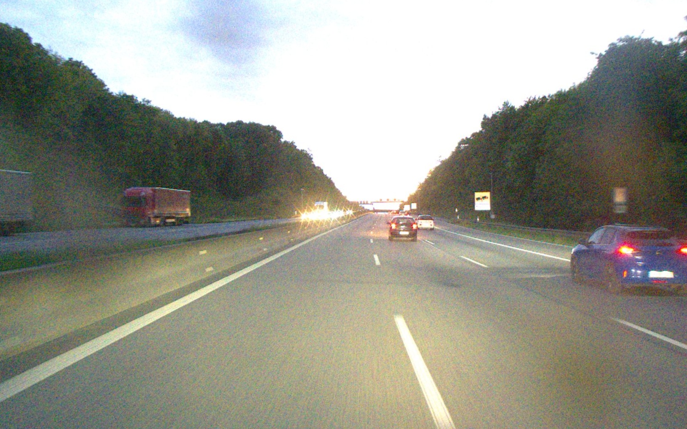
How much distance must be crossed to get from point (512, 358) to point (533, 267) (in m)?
15.3

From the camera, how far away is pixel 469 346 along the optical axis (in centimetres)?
875

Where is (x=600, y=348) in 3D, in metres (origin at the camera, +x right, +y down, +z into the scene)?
(3.08, 1.53, 8.66)

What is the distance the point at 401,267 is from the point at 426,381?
14978mm

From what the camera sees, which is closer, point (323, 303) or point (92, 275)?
point (92, 275)

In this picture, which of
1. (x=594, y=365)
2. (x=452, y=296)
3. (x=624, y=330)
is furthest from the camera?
(x=452, y=296)

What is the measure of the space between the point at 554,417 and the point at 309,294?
29.3ft

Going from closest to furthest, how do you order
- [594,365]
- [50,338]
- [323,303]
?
[594,365] < [50,338] < [323,303]

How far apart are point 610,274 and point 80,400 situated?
40.9 ft

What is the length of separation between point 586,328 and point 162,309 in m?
6.45

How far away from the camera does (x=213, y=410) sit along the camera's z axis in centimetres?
583

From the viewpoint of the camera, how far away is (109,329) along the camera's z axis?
31.8 feet

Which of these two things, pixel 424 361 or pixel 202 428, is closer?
pixel 202 428

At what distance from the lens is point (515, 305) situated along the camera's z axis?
42.3 ft

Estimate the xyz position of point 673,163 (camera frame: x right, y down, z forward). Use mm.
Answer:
(21270, -3142, 46420)

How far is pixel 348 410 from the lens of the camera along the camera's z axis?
586 centimetres

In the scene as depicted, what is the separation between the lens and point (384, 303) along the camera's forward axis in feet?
42.5

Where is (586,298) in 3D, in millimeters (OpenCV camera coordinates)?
(4727, 1570, 14111)

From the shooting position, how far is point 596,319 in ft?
37.0

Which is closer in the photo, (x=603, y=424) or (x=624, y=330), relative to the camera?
(x=603, y=424)

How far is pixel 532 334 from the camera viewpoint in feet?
31.5

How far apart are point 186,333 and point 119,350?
144 centimetres

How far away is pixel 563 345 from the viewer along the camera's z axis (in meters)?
8.86
